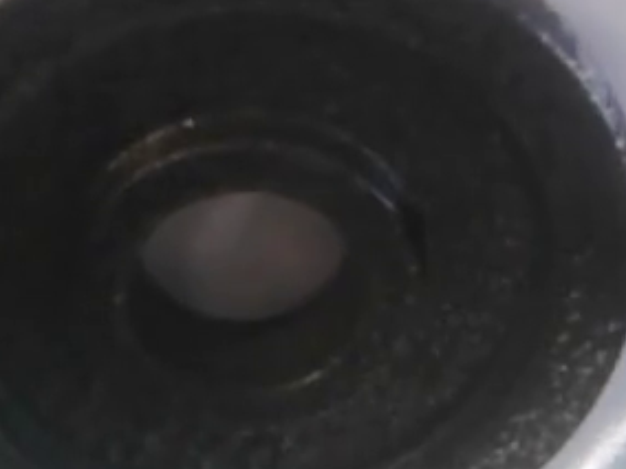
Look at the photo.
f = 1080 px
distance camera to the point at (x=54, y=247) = 12.1 cm
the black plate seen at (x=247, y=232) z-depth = 13.5 cm
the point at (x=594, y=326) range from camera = 13.3 cm
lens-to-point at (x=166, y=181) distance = 11.9 cm
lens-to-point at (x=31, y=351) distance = 12.6 cm
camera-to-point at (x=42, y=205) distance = 11.8 cm
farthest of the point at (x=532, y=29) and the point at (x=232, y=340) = The point at (x=232, y=340)
